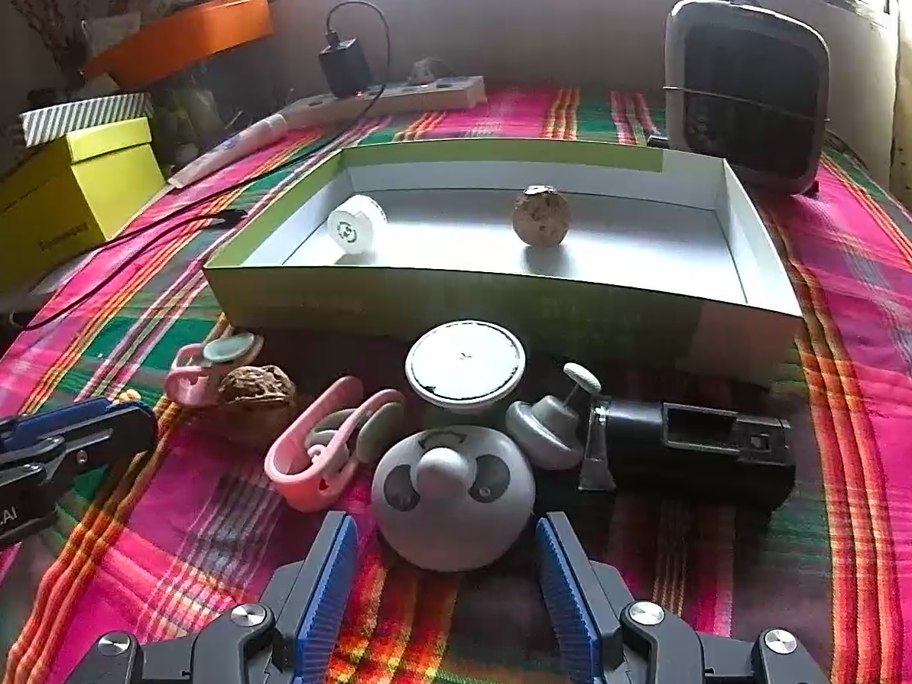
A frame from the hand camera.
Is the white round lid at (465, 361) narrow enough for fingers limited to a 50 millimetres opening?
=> yep
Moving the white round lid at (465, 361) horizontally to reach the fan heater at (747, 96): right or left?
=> right
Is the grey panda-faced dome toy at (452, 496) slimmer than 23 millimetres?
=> nope
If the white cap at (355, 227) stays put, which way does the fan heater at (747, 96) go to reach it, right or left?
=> left
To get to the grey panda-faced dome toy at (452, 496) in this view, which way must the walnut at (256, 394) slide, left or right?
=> right
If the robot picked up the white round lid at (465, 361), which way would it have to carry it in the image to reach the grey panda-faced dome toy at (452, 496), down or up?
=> down
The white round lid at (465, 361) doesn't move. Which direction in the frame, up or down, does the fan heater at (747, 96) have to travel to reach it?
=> down
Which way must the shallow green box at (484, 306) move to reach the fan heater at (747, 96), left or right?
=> right
